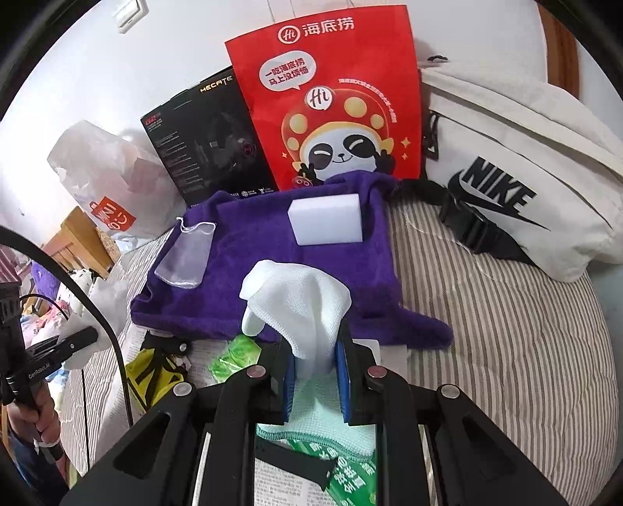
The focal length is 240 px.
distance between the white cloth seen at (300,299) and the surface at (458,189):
0.264 m
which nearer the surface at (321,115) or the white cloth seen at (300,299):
The white cloth seen at (300,299)
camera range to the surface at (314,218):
0.266 m
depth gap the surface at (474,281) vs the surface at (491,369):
0.061 m
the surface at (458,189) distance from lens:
0.252 m
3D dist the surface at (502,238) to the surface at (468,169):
0.090 m
